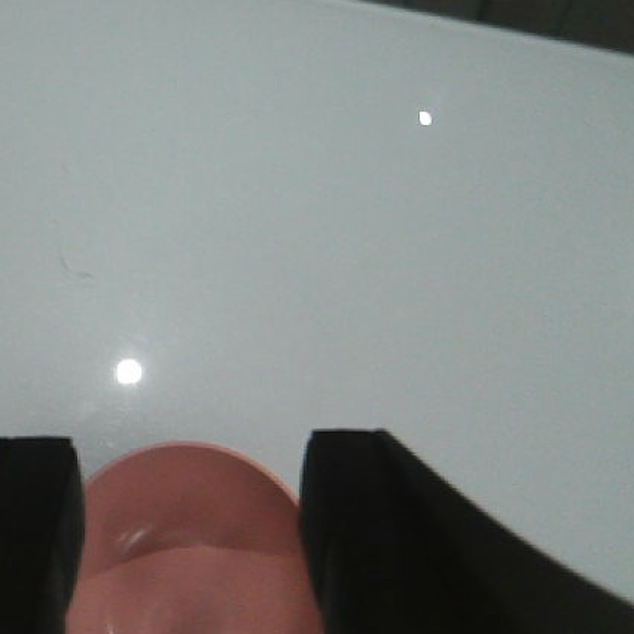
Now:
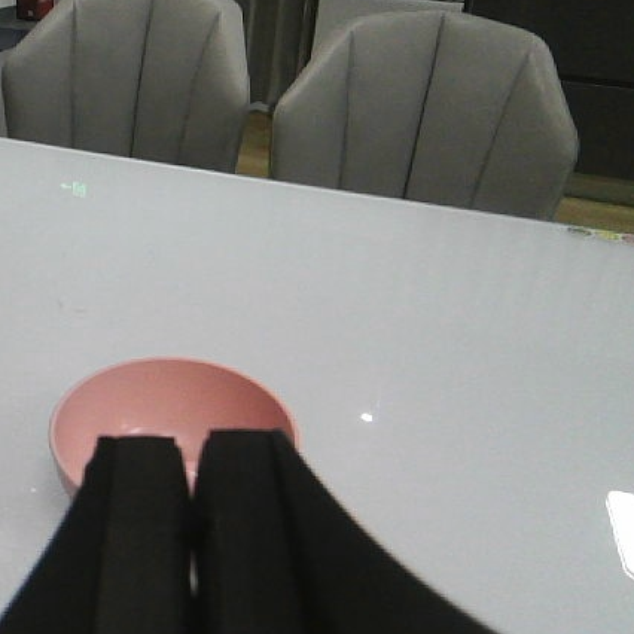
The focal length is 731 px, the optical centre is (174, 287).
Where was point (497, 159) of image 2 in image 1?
out of view
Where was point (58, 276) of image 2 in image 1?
[52, 212]
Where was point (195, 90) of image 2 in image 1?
out of view
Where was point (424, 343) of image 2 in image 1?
[491, 317]
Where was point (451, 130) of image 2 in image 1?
out of view
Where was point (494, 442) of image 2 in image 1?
[555, 492]
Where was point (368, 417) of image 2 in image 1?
hidden
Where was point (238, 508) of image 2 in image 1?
on the gripper
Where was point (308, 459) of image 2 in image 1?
hidden
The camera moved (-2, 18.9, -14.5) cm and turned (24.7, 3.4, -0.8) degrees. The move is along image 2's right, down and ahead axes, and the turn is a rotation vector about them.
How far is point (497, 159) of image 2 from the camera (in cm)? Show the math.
In image 1: out of view, so can't triangulate
Estimated depth ≈ 120.1 cm
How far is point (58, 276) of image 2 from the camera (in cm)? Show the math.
In image 1: (52, 212)
Lens distortion: small
Without the rotation = (52, 212) rotated by (-24.7, -3.4, 0.8) degrees = (-2, 535)
Shift in y = 535 − 276 = 259 px
Pixels from centre = 535 − 287 = 248 px
Depth = (focal length × move down − pixels from centre × move ahead) / shift = (731 × 18.9 − 248 × (-14.5)) / 259 = (13815.9 − (-3596)) / 259 = 17411.9 / 259 = 67.2 cm
